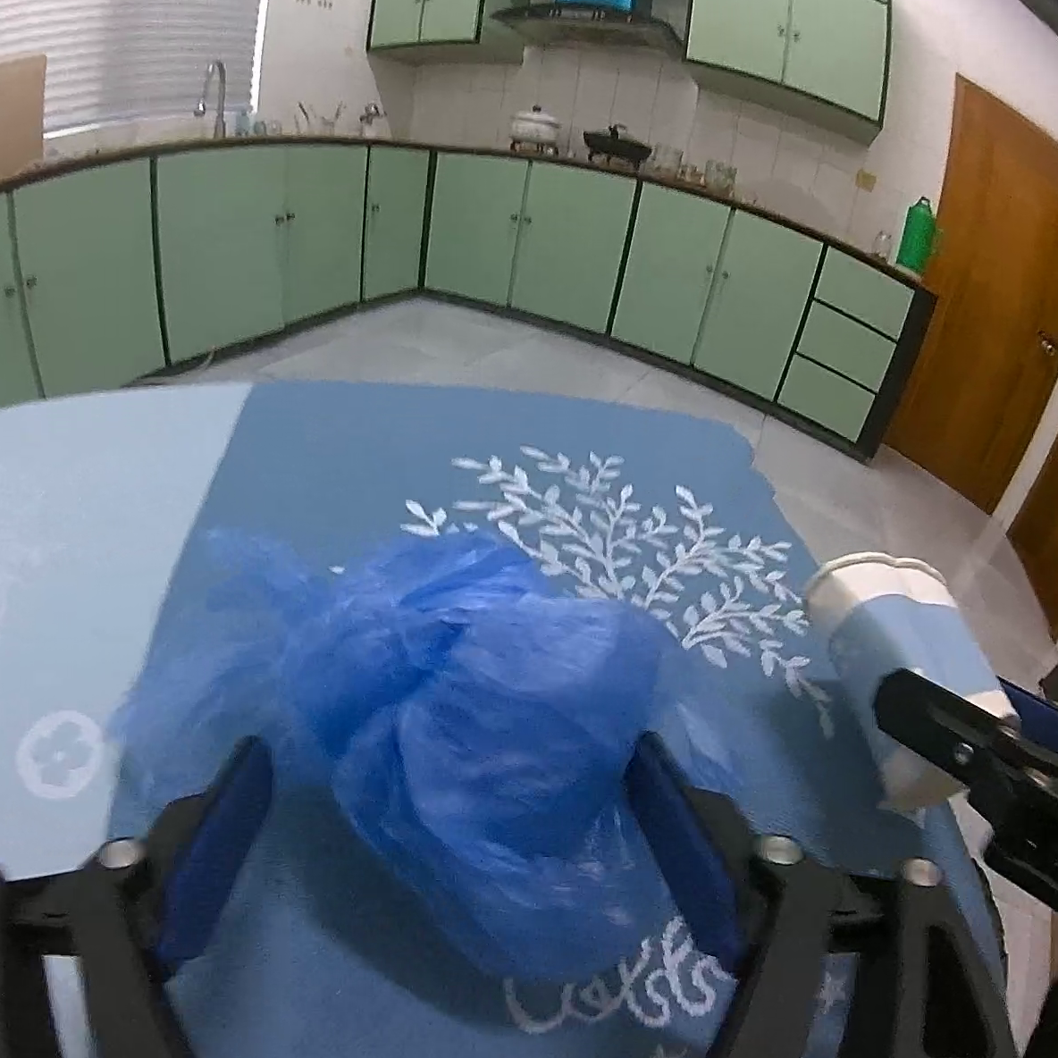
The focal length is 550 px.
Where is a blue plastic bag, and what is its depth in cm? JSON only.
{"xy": [471, 712], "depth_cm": 9.0}
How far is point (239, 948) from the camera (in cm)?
10.6
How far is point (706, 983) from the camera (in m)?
0.105
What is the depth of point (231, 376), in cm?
151.9
